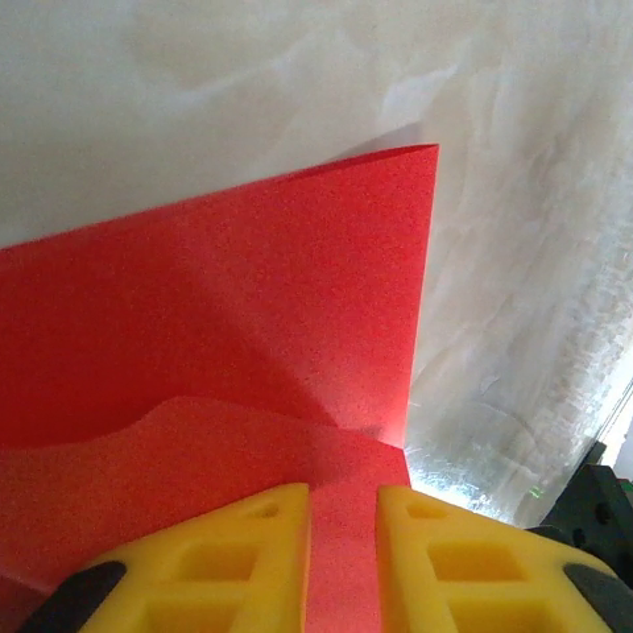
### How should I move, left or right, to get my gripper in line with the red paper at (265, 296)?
Confirmed: left.

